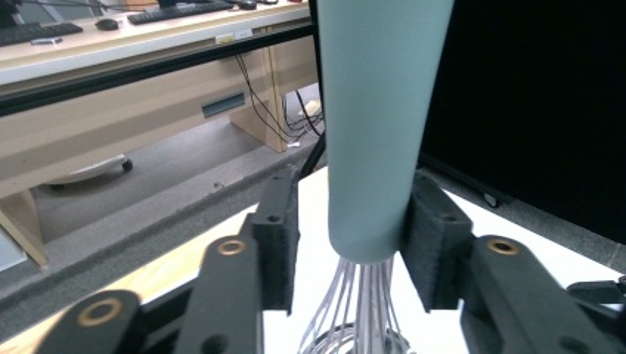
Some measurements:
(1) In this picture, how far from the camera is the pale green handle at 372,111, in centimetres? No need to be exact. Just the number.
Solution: 7
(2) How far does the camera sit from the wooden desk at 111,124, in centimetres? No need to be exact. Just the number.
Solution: 123
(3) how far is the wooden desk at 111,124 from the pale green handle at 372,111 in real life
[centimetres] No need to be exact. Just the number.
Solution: 141
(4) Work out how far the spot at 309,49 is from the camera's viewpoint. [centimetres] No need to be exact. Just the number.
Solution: 163
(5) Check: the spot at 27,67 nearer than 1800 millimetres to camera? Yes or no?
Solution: Yes
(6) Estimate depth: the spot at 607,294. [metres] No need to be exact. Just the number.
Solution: 0.31
